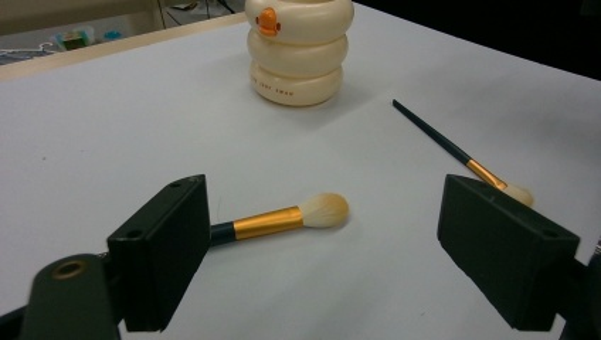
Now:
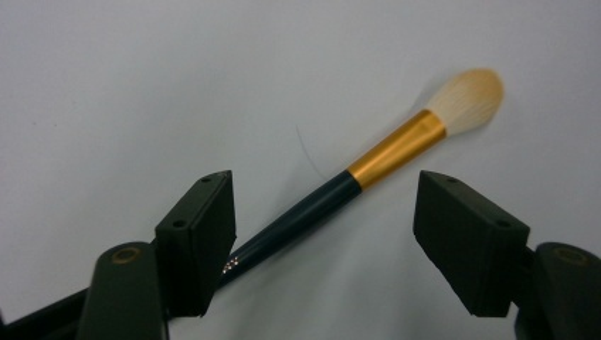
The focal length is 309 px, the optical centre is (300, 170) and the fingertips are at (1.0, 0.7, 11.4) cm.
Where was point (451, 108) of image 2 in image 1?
[308, 207]
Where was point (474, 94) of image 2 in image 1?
[324, 202]
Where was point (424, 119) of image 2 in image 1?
[291, 209]
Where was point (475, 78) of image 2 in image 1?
[328, 195]
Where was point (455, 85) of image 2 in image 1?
[316, 197]
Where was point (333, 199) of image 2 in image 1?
[215, 235]
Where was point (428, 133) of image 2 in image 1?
[291, 219]
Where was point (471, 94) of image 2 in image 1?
[322, 202]
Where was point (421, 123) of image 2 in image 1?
[288, 211]
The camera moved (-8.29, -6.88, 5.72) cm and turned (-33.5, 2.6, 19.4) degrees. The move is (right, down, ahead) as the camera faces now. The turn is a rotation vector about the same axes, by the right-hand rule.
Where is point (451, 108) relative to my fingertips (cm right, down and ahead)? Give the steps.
In image 1: (308, 207)
Lens distortion: small
Corrected for the turn = (308, 207) rotated by (33.5, -2.6, -19.4) degrees = (274, 16)
Parallax in x = 274 - 451 = -177 px
Pixels from centre = 274 - 300 = -26 px
Depth = (focal length * move right - pixels from centre * move ahead) / parallax = (309 * (-8.29) - (-26) * 5.72) / (-177) = (-2561.61 - (-148.72)) / (-177) = -2412.89 / (-177) = 13.6 cm
Right of the camera = (x - centre x) * depth / focal length = (451 - 300) * 13.6 / 309 = 6.6 cm
Down from the camera = (y - centre y) * depth / focal length = (108 - 170) * 13.6 / 309 = -2.7 cm
Offset = (right, down, depth) - fingertips = (6.6, -2.7, 13.6) - (1.0, 0.7, 11.4) = (5.6, -3.4, 2.2) cm
Between the fingers? no
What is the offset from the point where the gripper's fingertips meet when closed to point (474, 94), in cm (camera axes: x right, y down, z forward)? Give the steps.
In image 1: (324, 202)
Lens distortion: small
Corrected for the turn = (324, 202) rotated by (33.5, -2.6, -19.4) degrees = (289, 3)
Parallax in x = 289 - 474 = -185 px
Pixels from centre = 289 - 300 = -11 px
Depth = (focal length * move right - pixels from centre * move ahead) / parallax = (309 * (-8.29) - (-11) * 5.72) / (-185) = (-2561.61 - (-62.92)) / (-185) = -2498.69 / (-185) = 13.5 cm
Right of the camera = (x - centre x) * depth / focal length = (474 - 300) * 13.5 / 309 = 7.6 cm
Down from the camera = (y - centre y) * depth / focal length = (94 - 170) * 13.5 / 309 = -3.3 cm
Offset = (right, down, depth) - fingertips = (7.6, -3.3, 13.5) - (1.0, 0.7, 11.4) = (6.6, -4.0, 2.1) cm
Between the fingers? no
